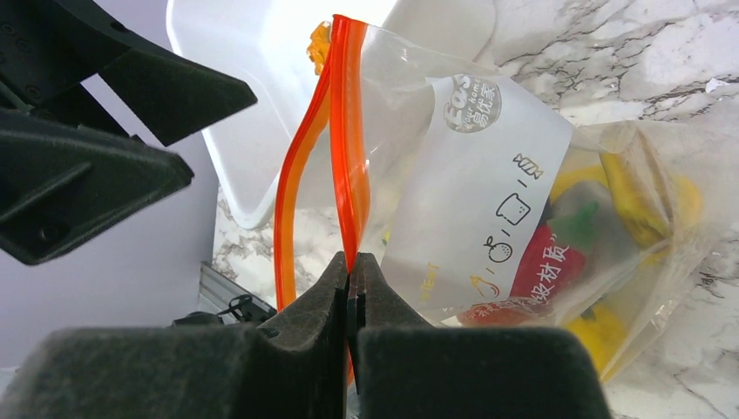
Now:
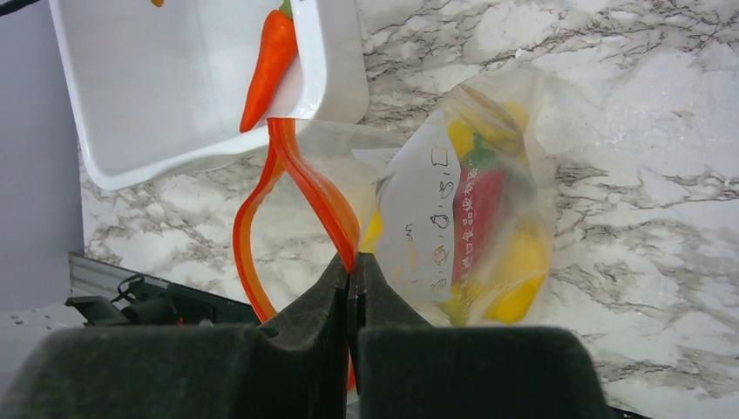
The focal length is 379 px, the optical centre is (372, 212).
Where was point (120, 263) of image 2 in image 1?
[235, 279]
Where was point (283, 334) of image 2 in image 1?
on the gripper
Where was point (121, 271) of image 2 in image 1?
[235, 286]
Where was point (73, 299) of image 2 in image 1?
[189, 314]
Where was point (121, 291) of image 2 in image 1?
[231, 306]
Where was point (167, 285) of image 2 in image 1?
[269, 309]
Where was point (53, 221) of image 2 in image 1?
[193, 232]
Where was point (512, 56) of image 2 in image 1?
[701, 90]
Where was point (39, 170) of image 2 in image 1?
[189, 188]
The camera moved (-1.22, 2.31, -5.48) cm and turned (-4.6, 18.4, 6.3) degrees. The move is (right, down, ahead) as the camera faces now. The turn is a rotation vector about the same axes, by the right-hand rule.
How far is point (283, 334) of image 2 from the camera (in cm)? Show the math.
Match in image 1: it moves with the camera, so can't triangulate
Estimated depth ≈ 7.1 cm
